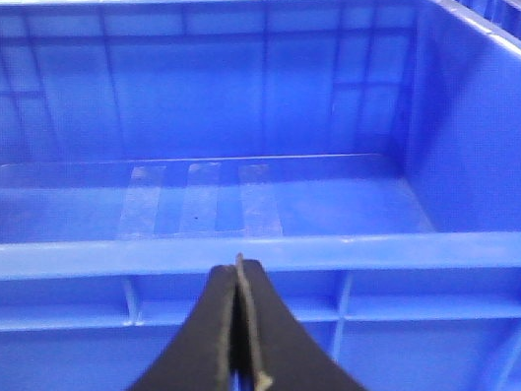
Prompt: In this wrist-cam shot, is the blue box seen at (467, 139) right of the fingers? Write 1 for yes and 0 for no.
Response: 1

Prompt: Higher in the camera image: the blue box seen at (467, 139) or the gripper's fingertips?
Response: The blue box seen at (467, 139).

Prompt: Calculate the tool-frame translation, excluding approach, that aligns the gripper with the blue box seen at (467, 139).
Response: 15.6 cm to the right; 2.4 cm down.

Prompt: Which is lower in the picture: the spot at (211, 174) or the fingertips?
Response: The fingertips.

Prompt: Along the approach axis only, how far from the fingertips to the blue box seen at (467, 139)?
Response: 20.5 cm.

